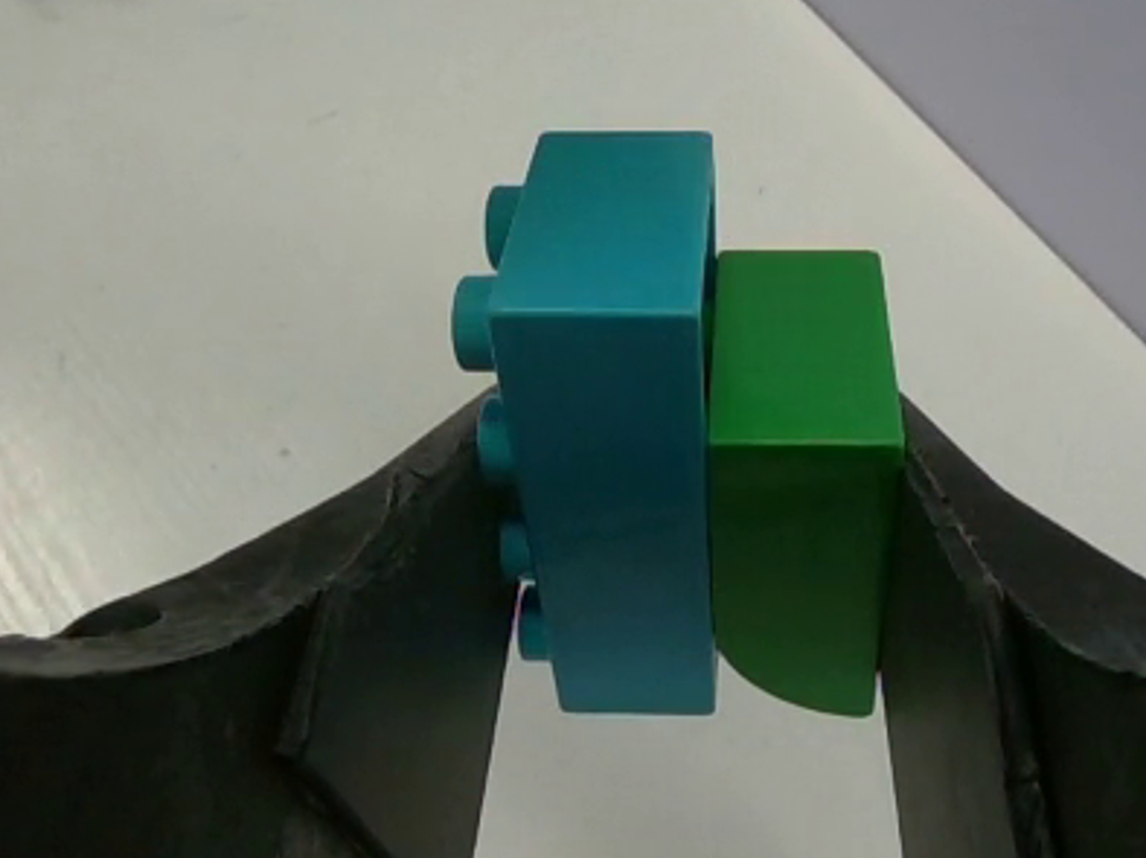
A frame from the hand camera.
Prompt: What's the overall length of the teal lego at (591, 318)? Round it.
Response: 7 cm

